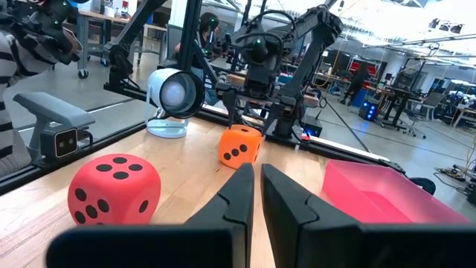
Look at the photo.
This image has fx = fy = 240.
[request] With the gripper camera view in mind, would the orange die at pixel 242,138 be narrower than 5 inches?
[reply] yes
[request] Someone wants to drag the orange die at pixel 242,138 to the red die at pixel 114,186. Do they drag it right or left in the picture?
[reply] left
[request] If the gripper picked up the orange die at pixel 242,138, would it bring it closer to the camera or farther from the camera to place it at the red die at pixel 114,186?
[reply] closer
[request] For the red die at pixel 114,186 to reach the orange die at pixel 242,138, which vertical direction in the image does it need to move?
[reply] up
